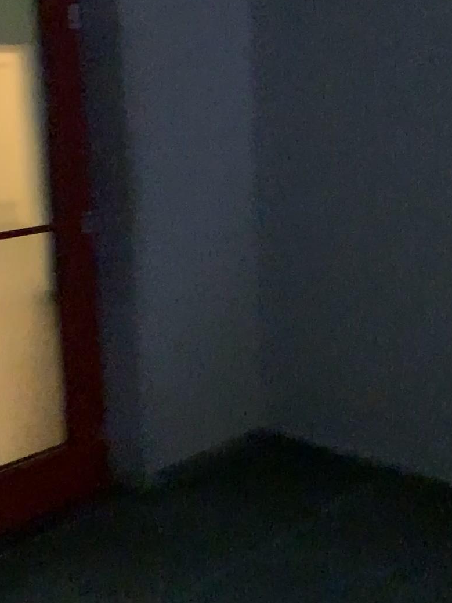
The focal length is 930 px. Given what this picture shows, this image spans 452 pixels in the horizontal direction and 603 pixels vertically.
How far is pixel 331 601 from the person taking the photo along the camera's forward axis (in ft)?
9.64

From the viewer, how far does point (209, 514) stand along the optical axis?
140 inches

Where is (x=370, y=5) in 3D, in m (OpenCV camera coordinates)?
(0.54, -1.11, 3.44)

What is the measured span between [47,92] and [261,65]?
3.13 ft

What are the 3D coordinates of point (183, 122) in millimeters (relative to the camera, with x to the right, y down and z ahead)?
(-174, -727, 3729)

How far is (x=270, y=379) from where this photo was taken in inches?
164

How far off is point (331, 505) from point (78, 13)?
2.08m

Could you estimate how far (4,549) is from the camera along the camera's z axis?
3.30m

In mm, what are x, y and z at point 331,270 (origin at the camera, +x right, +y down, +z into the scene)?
(428, -127, 3793)

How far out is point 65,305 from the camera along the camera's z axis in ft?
11.7

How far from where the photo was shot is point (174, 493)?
3746 millimetres

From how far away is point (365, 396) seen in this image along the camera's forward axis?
3790 millimetres

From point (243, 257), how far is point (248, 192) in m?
0.29

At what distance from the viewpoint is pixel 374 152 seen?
3.56 meters

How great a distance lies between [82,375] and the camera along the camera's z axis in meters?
3.63
